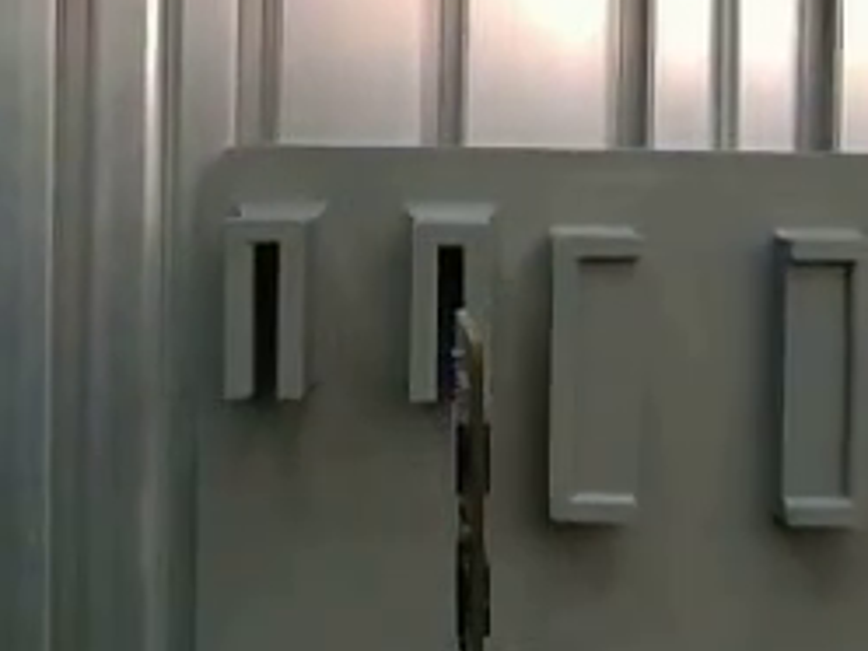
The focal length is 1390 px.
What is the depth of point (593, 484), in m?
0.28
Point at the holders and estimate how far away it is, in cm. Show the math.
Location: (596, 376)
Opposite edges: (596, 229), (596, 523)
Size in pixels = 523 - 229 = 294 px
Actual size ≈ 5.9 cm
Depth = focal length × actual size / size in pixels = 1390 × 5.9 / 294 = 27.9 cm
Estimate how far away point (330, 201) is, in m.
0.29
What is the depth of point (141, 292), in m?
0.30
